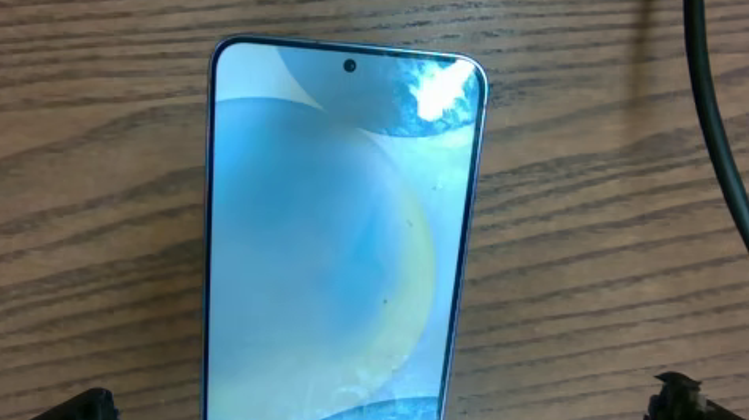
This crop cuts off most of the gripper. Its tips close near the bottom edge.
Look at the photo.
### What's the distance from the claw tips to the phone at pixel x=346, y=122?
Approximately 7.9 centimeters.

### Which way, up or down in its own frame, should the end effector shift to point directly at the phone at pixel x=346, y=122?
Up.

